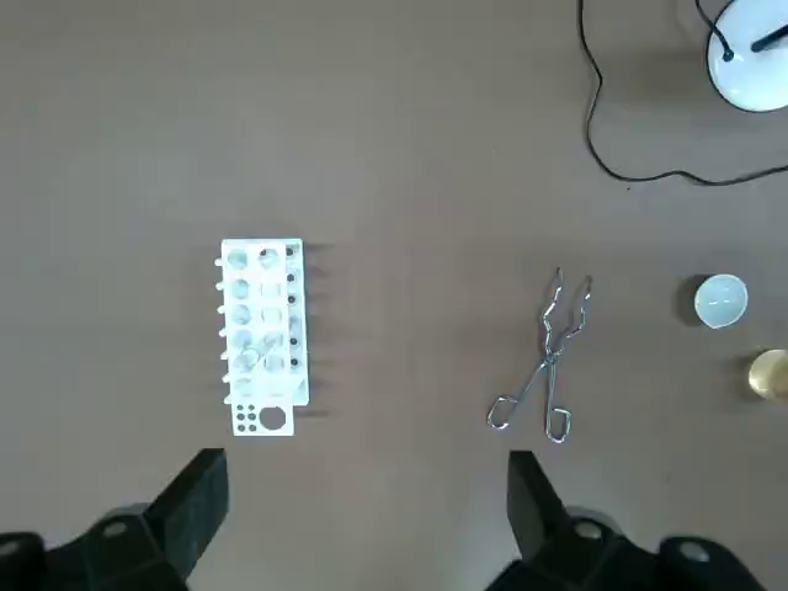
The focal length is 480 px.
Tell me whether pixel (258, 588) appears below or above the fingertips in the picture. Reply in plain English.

Pixel (258, 588) appears below the fingertips in the picture.

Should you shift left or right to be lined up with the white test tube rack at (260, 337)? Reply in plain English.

From what I can see, left.

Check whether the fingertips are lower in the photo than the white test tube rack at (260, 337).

Yes.

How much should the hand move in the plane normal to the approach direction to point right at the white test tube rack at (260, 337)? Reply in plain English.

Shift 14.9 cm left and 3.7 cm down.

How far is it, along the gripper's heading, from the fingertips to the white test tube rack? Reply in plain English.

37.1 cm.

